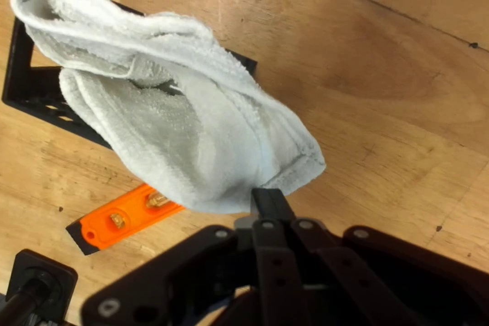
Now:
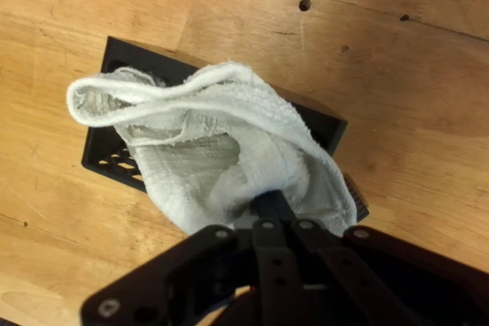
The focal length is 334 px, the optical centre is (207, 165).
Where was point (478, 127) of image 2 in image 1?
[370, 89]
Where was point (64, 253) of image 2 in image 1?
out of view
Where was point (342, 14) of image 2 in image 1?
out of view
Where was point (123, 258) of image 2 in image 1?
[36, 197]
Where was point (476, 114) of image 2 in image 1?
[369, 76]
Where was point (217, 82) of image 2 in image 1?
moved
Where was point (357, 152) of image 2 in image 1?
hidden
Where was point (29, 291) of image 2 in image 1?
out of view
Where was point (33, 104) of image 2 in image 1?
out of view
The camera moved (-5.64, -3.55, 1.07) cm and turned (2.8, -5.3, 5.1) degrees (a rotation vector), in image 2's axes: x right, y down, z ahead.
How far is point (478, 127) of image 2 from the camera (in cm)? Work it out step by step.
Same point in image 1: (370, 89)
Lens distortion: small
With the camera's turn undone = (370, 89) rotated by (-2.8, 5.3, -5.1) degrees = (401, 87)
Shift in x = 401 - 478 = -77 px
Pixels from centre = 401 - 207 = 194 px
Depth = (focal length * move right - pixels from centre * move ahead) / shift = (334 * (-5.64) - 194 * 1.07) / (-77) = (-1883.76 - 207.58) / (-77) = -2091.34 / (-77) = 27.2 cm
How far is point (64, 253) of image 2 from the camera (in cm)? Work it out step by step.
Same point in image 1: out of view, so can't triangulate
Estimated depth: about 39.1 cm
